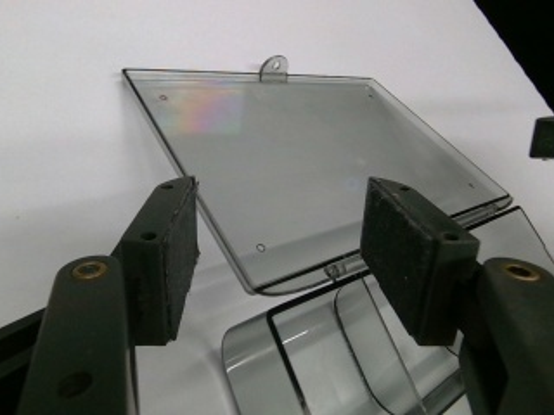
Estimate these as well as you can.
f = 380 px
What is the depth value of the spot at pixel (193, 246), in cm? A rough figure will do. about 10 centimeters
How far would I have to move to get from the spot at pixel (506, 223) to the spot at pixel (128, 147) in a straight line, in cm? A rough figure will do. about 21 centimeters
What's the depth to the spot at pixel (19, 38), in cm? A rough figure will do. about 15 centimeters
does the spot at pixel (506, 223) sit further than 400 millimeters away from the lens no
